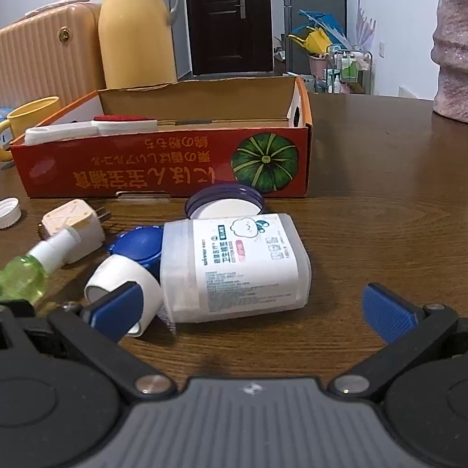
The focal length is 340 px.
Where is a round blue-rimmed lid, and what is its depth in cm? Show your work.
Location: (226, 200)
Opposite edges: (186, 202), (263, 197)
Size in the image = √((263 - 186)² + (202 - 197)²) = 77 px
True size ≈ 6.6 cm
Depth = focal length × true size / size in the image = 340 × 6.6 / 77 = 29.1 cm
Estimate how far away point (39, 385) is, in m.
0.048
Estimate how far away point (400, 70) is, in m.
1.420
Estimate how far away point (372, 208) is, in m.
0.297
